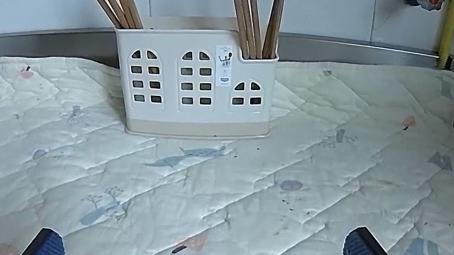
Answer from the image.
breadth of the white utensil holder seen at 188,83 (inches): 7
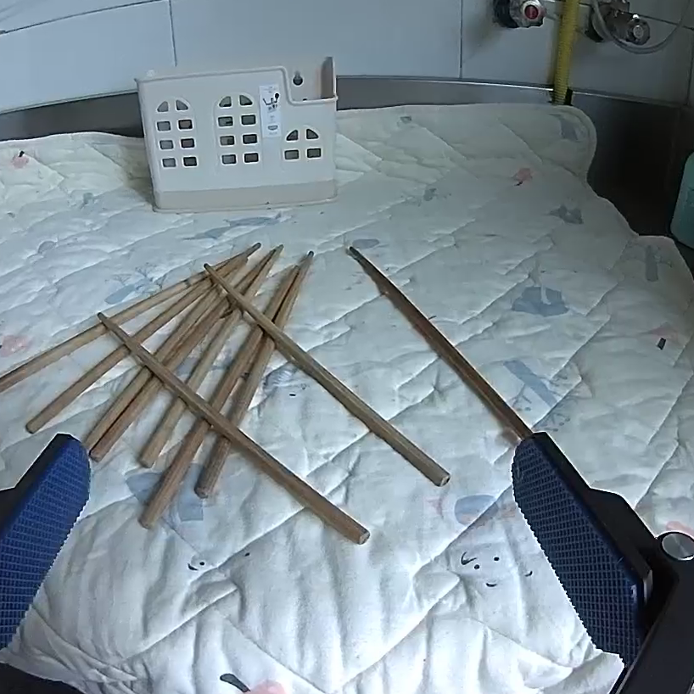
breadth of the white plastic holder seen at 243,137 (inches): 7
